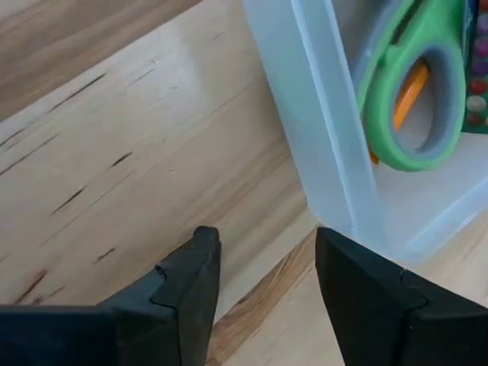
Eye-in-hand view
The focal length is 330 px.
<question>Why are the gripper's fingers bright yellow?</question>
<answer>They're actually black.</answer>
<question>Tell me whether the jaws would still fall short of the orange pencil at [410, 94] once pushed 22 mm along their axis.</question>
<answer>yes</answer>
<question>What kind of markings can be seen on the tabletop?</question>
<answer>The wood has visible grain with short, dark streaks scattered across it.</answer>
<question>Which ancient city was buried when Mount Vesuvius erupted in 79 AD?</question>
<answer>Pompeii was buried under ash and pumice, along with nearby towns such as Herculaneum.</answer>
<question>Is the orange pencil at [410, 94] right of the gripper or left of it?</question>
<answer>From what I can see, right.</answer>
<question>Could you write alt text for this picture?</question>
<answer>A black gripper reaches toward a pale bin holding green-handled scissors on a wooden table.</answer>
